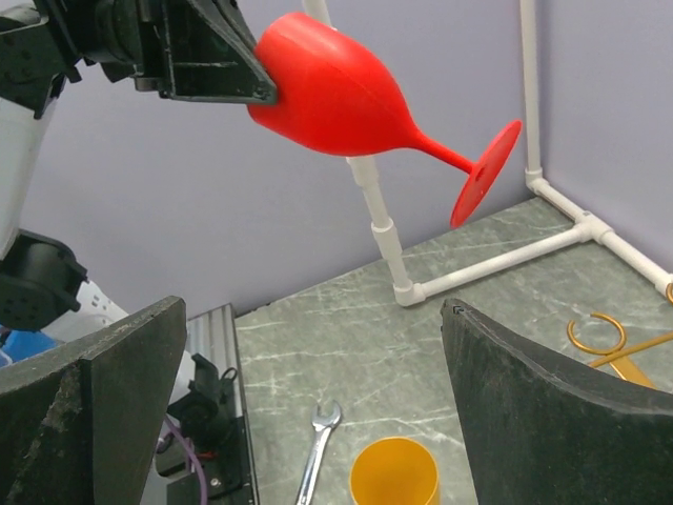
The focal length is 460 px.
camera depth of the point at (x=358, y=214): 912 mm
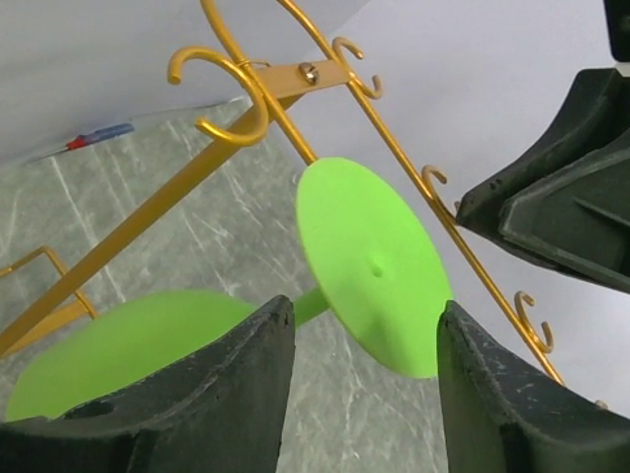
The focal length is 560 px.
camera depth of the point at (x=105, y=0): 398 mm
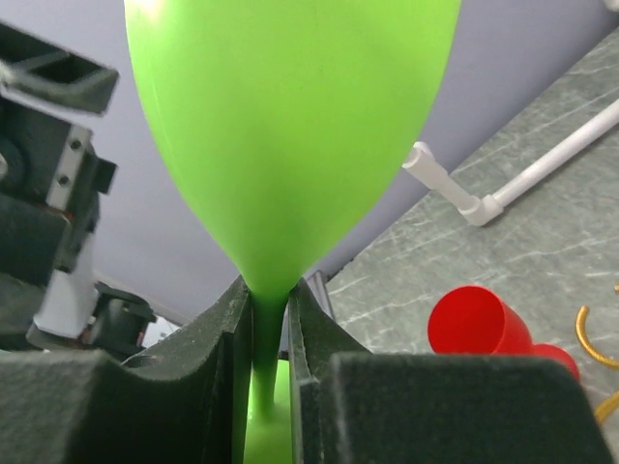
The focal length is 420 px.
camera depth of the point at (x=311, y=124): 86 mm
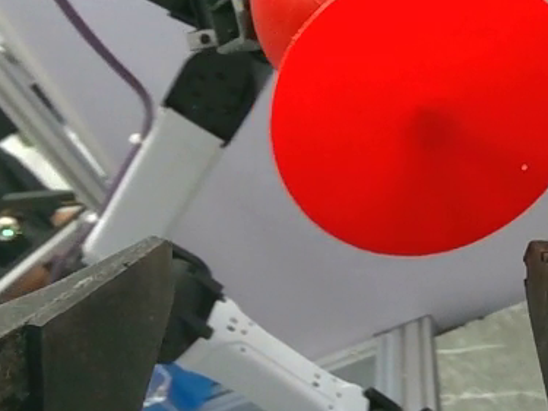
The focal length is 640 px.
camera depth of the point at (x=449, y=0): 128 mm
